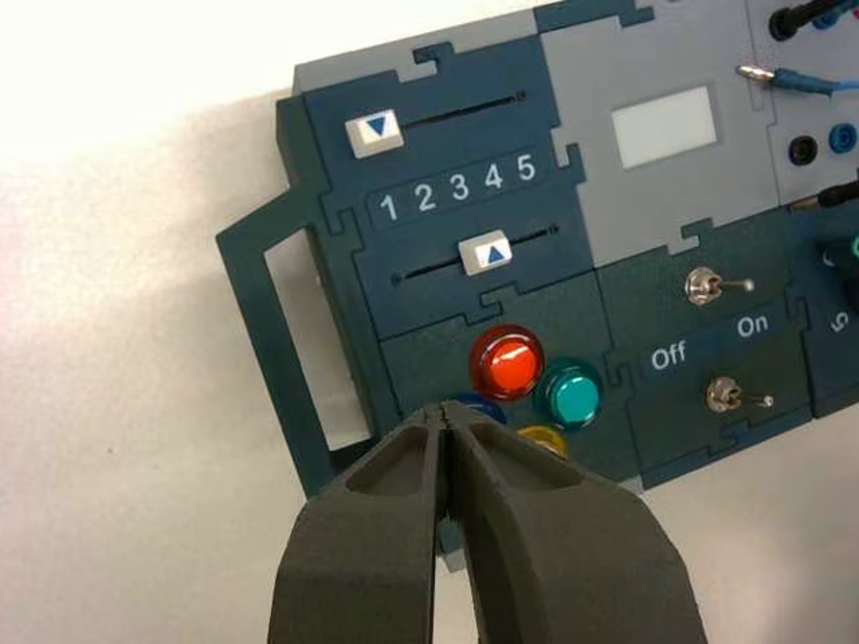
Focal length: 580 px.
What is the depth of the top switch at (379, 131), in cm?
21.6
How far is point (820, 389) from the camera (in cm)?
28.3
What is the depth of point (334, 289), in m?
0.228
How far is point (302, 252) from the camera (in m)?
0.300
